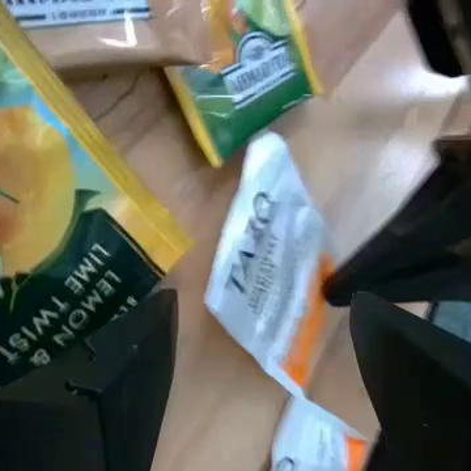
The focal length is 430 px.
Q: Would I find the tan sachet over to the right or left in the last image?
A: Left.
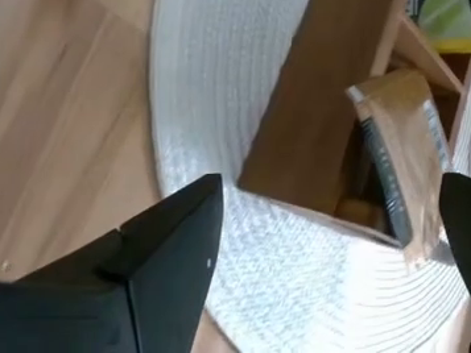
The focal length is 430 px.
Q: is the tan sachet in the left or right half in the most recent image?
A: Right.
